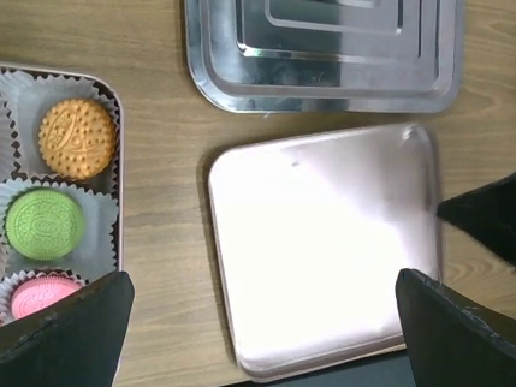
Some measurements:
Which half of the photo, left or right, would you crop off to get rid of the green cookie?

left

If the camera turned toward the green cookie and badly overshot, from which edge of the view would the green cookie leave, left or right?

right

